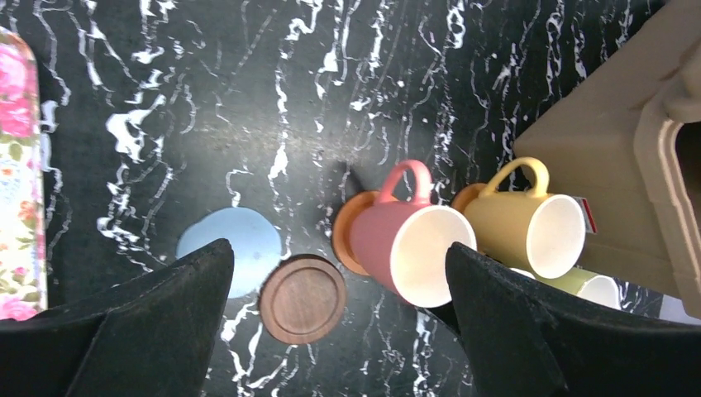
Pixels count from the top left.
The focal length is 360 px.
What are the components, in cm, of the vector that starts at the fingertips and ends at the pink mug? Use camera axes x right, y up, z backward.
Answer: (5.0, -0.6, -12.8)
